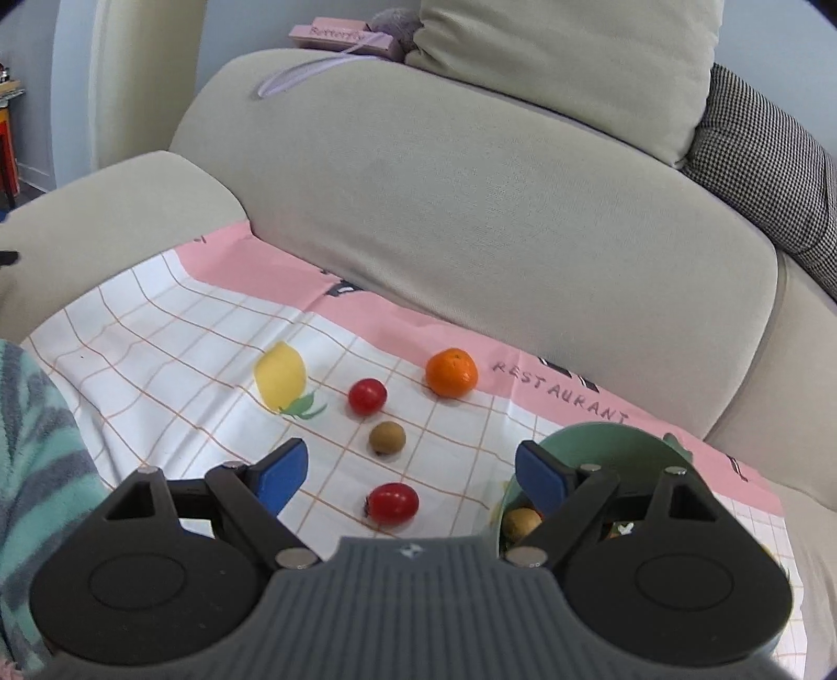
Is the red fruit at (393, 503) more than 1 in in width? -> Yes.
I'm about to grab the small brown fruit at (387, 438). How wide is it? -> Roughly 1.1 in.
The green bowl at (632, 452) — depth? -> Roughly 10.3 in.
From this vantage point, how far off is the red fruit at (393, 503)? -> Roughly 9.8 in.
